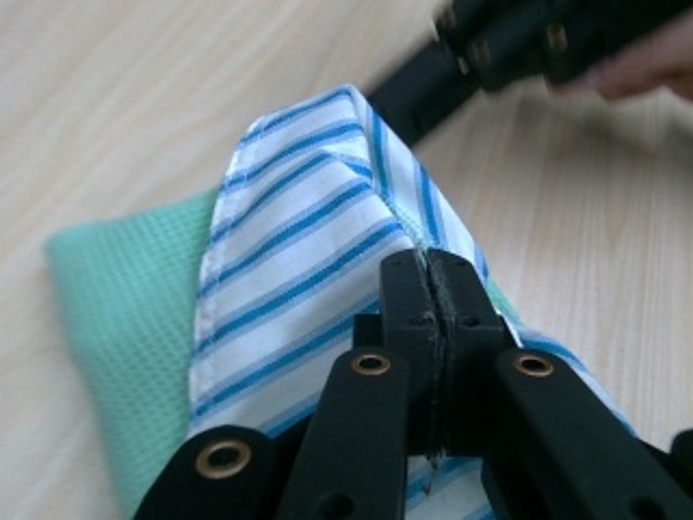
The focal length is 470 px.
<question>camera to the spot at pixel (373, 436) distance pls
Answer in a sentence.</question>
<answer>The spot at pixel (373, 436) sits about 55 millimeters away.</answer>
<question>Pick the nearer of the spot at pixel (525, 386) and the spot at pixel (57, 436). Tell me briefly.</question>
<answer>The spot at pixel (525, 386), by the look of it.</answer>
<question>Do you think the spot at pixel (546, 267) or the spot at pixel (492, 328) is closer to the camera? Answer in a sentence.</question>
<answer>It's the spot at pixel (492, 328).</answer>
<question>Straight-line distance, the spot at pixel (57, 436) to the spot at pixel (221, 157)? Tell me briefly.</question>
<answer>About 116 millimeters.</answer>
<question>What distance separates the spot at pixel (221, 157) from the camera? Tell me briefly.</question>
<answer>201 millimeters, roughly.</answer>
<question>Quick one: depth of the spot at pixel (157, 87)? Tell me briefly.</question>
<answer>215 millimeters, roughly.</answer>
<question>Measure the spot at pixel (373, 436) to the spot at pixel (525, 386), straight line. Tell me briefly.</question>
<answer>About 23 millimeters apart.</answer>
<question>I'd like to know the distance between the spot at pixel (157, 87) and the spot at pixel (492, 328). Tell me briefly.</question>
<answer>About 197 millimeters.</answer>
